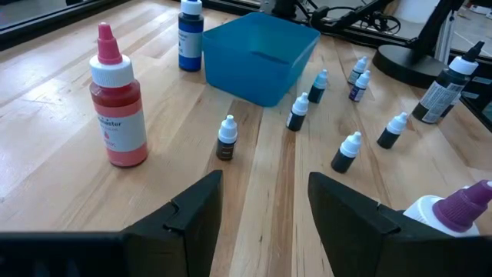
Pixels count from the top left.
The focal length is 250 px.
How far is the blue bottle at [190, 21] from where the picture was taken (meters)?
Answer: approximately 0.329 m
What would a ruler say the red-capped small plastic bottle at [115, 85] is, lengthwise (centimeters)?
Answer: approximately 11.4 cm
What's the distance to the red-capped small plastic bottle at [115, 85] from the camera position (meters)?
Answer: approximately 0.174 m
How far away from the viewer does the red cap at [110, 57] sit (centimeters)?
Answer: approximately 16.6 cm
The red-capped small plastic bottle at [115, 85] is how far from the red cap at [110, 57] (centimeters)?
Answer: approximately 1.9 cm
